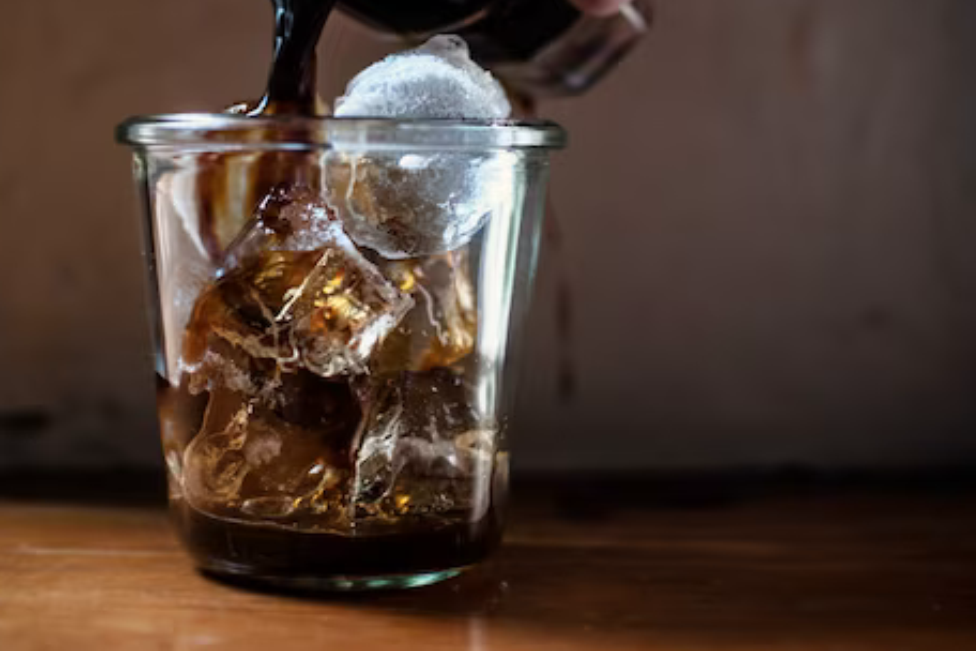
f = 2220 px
Judging from the image, the glass base at (326, 581) is about 5.2 cm long.
Measured from the camera, the glass base at (326, 581) is 43.1 cm away.
The longest visible dimension of the glass rim at (334, 131) is 8.6 cm.
Edge to edge, the clear glass tumbler at (337, 335) spans 9.1 cm.
